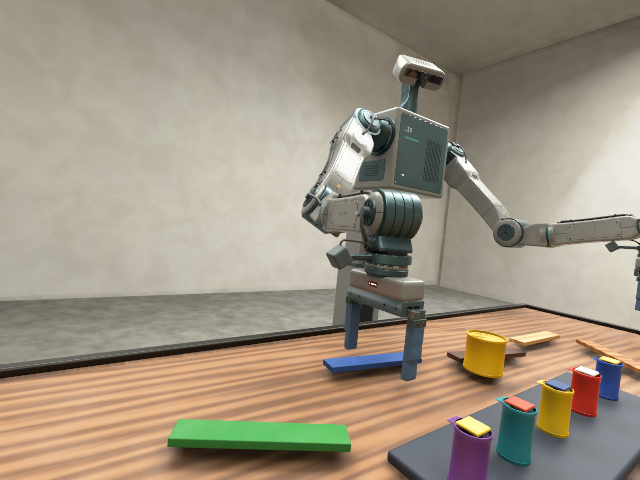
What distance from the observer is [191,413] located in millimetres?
365

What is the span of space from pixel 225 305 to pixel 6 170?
252.9cm

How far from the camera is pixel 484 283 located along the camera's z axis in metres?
6.563

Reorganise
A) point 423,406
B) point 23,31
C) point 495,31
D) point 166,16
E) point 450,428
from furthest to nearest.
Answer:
point 495,31 > point 166,16 > point 23,31 > point 423,406 > point 450,428

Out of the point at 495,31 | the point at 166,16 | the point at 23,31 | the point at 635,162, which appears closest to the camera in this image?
the point at 23,31

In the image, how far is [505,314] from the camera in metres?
1.029

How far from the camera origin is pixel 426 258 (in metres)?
7.251

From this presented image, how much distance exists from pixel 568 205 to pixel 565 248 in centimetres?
69.4

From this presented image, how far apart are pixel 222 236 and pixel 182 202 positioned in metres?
0.679

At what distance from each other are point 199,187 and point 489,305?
4.882m

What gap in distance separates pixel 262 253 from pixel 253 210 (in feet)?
2.110

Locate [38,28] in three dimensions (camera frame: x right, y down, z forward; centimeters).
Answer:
(-278.2, -209.0, 338.2)

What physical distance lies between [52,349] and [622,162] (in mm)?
7071

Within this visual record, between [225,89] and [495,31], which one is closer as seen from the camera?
[225,89]

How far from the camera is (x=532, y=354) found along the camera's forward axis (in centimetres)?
67.5

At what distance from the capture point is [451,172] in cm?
131.9

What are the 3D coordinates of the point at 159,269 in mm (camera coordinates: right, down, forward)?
(-1982, 364, 4226)

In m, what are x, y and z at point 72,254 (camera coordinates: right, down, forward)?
(-2.679, 0.157, 3.705)

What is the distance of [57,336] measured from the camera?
2.656 m

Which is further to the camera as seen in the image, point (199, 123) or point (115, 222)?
point (199, 123)

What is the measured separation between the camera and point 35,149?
11.322 feet

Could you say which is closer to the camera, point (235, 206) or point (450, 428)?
point (450, 428)

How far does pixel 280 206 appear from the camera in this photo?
201.61 inches
